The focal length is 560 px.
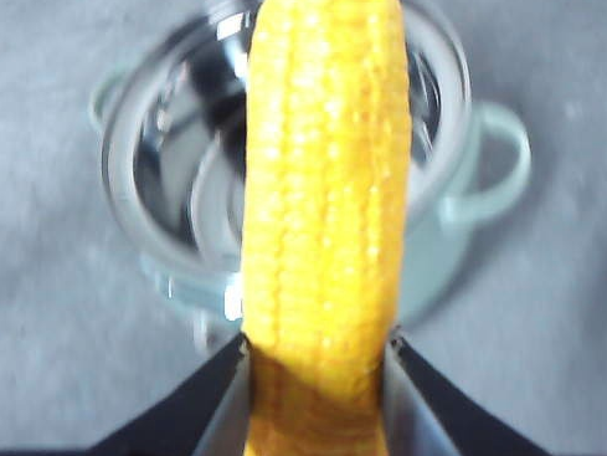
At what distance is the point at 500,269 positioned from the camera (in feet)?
1.310

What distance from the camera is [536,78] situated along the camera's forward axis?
1.544 feet

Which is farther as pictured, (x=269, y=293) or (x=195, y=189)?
(x=195, y=189)

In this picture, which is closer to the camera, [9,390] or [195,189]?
[195,189]

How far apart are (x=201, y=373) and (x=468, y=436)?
50 mm

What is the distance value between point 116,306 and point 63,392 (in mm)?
75

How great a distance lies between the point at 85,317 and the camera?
1.549ft

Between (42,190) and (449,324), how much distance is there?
40.5 cm

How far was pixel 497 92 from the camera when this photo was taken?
475mm

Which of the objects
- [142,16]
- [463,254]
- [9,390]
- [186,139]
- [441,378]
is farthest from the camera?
[142,16]

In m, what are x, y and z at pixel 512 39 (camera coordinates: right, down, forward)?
(0.186, -0.168, 0.498)

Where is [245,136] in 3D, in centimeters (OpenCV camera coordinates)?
(-4.6, -7.3, 44.7)

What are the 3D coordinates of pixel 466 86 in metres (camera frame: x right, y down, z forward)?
(0.092, -0.080, 0.317)

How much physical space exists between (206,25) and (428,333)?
0.902 ft

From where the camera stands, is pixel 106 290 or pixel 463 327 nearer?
pixel 463 327

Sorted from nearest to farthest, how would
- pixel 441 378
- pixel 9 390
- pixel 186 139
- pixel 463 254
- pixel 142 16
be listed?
pixel 441 378 < pixel 463 254 < pixel 186 139 < pixel 9 390 < pixel 142 16

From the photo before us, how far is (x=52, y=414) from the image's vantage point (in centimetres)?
43.7

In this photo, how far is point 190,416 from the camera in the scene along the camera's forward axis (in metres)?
0.090

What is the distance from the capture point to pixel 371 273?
11.3cm

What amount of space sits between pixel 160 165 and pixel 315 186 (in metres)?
0.286

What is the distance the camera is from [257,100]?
114 millimetres

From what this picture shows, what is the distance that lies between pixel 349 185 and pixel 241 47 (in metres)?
0.349

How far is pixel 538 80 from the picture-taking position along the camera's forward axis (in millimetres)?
470
